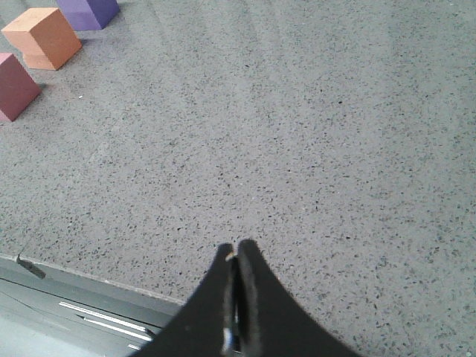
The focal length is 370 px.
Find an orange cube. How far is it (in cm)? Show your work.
Location: (40, 33)
Opposite edges: (23, 54), (66, 21)
Size in the image = √((66 − 23)² + (54 − 21)²) = 54 px
Physical size ≈ 7.5 cm
Depth = focal length × physical size / size in the image = 370 × 7.5 / 54 = 51.4 cm
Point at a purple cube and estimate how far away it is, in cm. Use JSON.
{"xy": [85, 15], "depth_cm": 56.7}
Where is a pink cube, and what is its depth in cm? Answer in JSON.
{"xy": [18, 89], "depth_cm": 46.1}
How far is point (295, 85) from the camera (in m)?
0.381
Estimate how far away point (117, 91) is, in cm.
45.2
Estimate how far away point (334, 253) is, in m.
0.255
